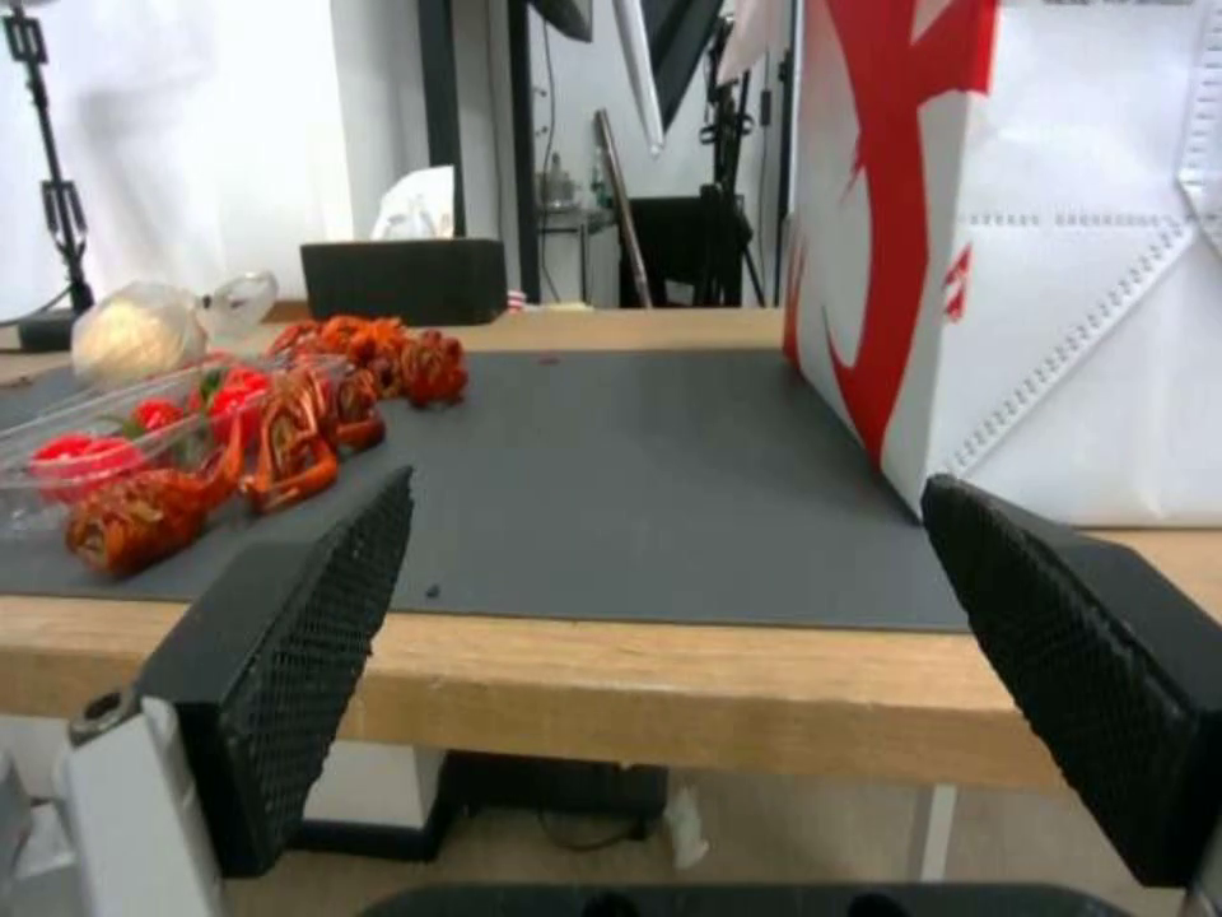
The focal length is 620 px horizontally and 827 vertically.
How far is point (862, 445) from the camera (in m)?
0.341
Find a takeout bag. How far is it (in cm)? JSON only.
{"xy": [1003, 291], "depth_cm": 24.1}
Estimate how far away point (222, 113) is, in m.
0.828
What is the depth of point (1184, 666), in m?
0.071
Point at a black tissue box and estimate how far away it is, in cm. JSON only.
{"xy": [430, 282], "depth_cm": 74.9}
